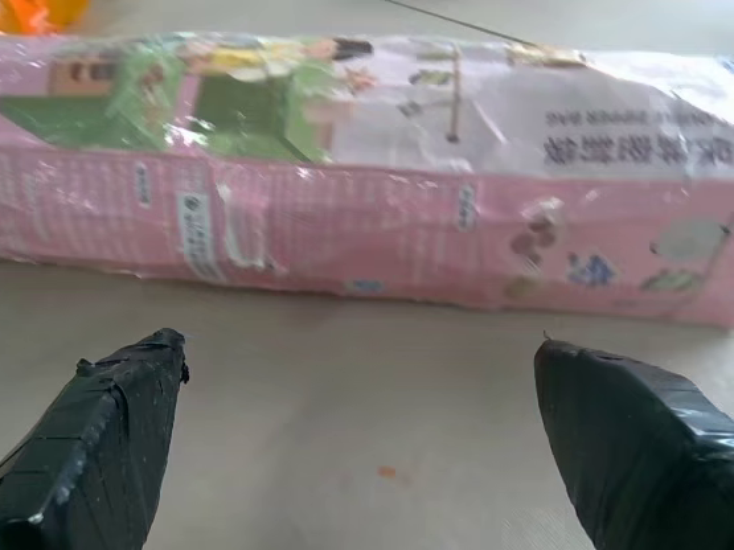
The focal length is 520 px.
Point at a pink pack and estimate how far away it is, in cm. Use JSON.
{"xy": [418, 168], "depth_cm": 13.1}
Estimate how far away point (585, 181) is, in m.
0.127
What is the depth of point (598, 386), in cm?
7.8
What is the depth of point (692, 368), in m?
0.145
